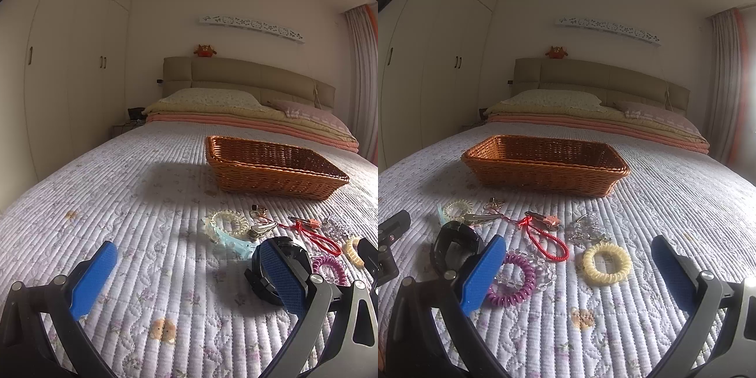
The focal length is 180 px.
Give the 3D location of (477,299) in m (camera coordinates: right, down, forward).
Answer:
(-0.044, 0.053, 0.066)

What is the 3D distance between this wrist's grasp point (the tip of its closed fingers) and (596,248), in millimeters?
80

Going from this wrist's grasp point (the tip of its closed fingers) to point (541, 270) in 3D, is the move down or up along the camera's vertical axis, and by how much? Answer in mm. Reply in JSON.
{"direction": "down", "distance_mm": 46}

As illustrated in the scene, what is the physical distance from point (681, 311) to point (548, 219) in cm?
19.8

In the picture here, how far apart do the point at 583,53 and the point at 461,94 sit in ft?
4.421

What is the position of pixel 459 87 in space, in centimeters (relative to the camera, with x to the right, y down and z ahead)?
(-111.7, -101.2, 136.1)

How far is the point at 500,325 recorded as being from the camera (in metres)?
0.109

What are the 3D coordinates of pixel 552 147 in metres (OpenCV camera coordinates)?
(-0.034, -0.099, 0.420)

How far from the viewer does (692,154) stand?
999mm

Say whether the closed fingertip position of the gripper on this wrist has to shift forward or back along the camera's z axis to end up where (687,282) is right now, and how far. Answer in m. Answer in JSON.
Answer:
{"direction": "back", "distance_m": 0.069}

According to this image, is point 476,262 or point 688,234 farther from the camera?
point 688,234

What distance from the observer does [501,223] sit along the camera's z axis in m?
0.227

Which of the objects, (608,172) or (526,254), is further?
(608,172)

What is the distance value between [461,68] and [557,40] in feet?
3.449

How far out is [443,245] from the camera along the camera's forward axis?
0.515 ft

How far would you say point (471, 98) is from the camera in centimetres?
162.9

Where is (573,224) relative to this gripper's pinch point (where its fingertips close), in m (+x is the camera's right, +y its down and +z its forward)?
(-0.002, 0.012, 0.117)

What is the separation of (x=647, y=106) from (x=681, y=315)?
1.402 m

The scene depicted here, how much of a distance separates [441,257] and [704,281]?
22.0cm

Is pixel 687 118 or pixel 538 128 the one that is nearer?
pixel 538 128

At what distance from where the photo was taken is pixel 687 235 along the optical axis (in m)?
0.234

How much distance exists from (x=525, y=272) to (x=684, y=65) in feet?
7.948

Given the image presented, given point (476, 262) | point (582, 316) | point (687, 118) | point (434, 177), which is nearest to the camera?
point (476, 262)

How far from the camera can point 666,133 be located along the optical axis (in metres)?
1.126

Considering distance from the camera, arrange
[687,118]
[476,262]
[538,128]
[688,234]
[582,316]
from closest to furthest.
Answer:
1. [476,262]
2. [582,316]
3. [688,234]
4. [538,128]
5. [687,118]

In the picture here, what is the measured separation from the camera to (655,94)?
1506 millimetres

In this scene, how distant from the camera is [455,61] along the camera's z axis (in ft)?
3.727
